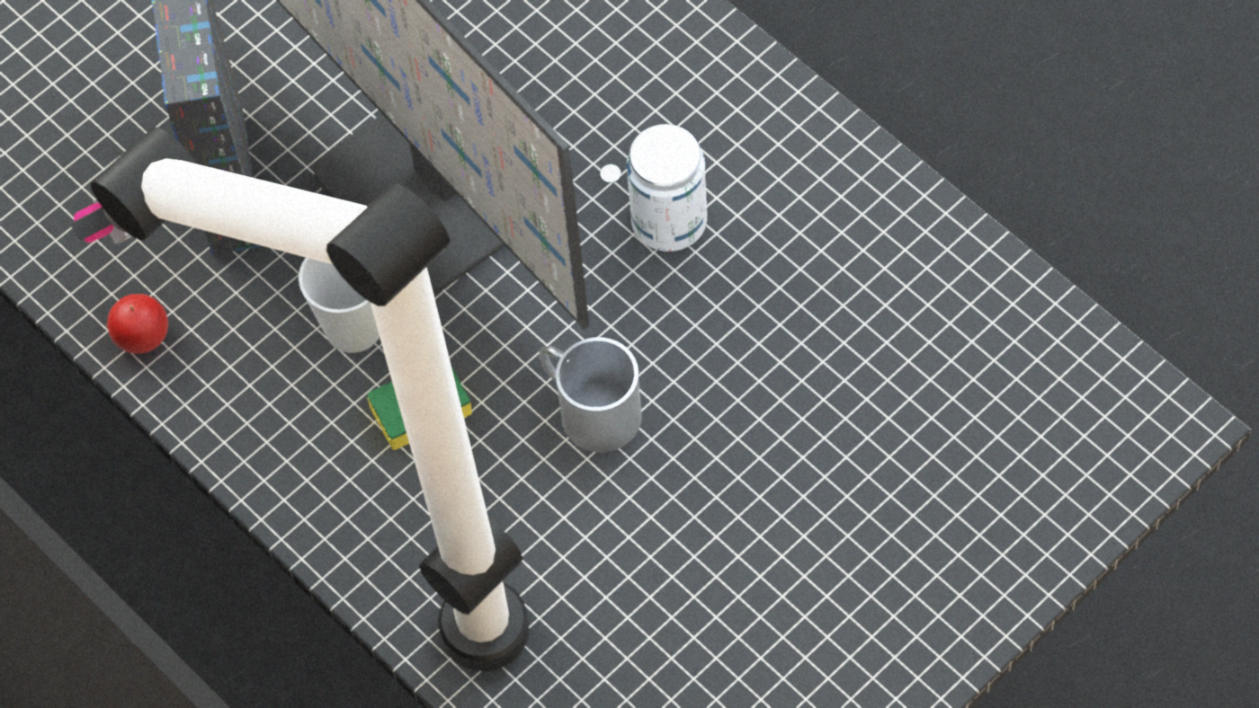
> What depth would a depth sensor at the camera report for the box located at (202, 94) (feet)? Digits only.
11.0
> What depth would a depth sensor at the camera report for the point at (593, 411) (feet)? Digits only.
11.2
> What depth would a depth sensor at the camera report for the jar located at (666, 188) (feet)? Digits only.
11.4
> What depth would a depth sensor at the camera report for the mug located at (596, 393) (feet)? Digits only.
11.5
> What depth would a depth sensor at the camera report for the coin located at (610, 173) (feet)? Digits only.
12.0
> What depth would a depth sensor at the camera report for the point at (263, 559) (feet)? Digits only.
14.0
